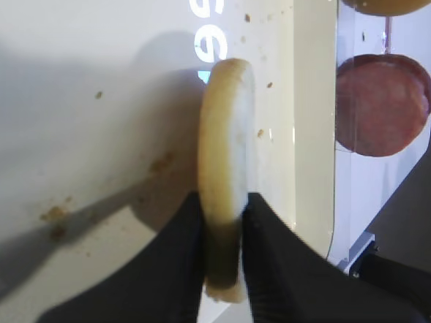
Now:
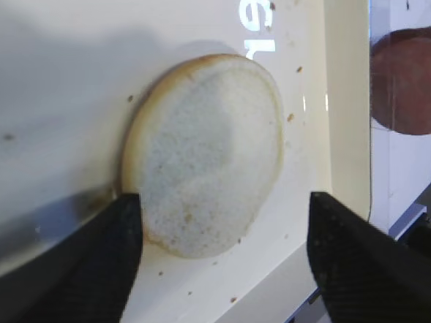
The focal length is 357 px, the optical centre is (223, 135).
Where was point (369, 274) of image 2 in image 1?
on the gripper
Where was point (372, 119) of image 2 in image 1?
[336, 141]
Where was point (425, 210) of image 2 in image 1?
[373, 239]
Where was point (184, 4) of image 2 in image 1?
[162, 1]
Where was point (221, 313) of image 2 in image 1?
out of view
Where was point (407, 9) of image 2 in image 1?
[363, 40]
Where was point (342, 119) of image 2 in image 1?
[307, 139]
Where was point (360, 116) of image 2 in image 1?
[325, 136]
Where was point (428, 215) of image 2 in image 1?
[376, 243]
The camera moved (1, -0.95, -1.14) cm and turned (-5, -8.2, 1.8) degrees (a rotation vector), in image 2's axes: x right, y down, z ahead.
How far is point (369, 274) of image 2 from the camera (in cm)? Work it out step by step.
Match in image 1: it moves with the camera, so can't triangulate
Depth ≈ 7.6 cm
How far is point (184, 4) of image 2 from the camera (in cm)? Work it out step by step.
Match in image 1: (162, 1)
Lens distortion: small
Without the rotation = (162, 1) rotated by (5, 8.2, -1.8) degrees = (208, -32)
Disparity in y = -32 − 4 = -36 px
Pixels from centre = -32 − 135 = -167 px
Depth = (focal length × move down − pixels from centre × move ahead) ÷ disparity = (357 × (-0.95) − (-167) × (-1.14)) ÷ (-36) = (-339.15 − 190.38) ÷ (-36) = -529.53 ÷ (-36) = 14.7 cm
